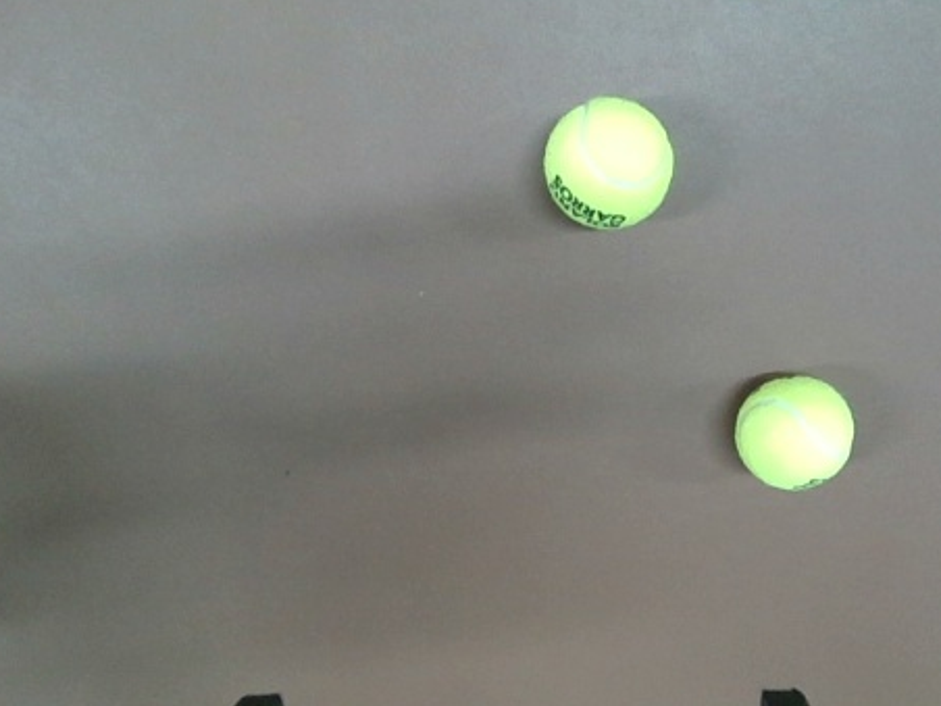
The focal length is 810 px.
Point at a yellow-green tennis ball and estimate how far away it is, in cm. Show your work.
Position in the image: (606, 150)
Endpoints: (608, 98), (608, 228)
Apparent span = 228 - 98 = 130 px
Actual span ~ 6.4 cm
Distance = focal length * actual span / apparent span = 810 * 6.4 / 130 = 39.9 cm
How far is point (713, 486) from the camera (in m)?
0.53
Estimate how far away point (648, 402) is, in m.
0.51
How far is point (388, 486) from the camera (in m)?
0.53
